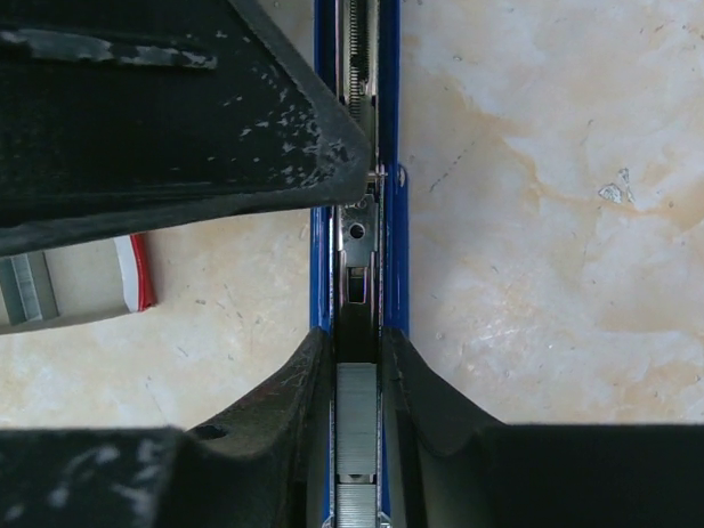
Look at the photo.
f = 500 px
Q: Estimate how far from the lens the spot at pixel column 310, row 408 is. Use centimeters.
A: 8.5 cm.
Q: Measure how far the spot at pixel column 245, row 25 and the spot at pixel column 550, row 300 are from each other. Use centimeters.
A: 13.3 cm.
Q: At what distance from the camera does the spot at pixel column 656, row 165 appear in centimeters?
A: 15.8 cm.
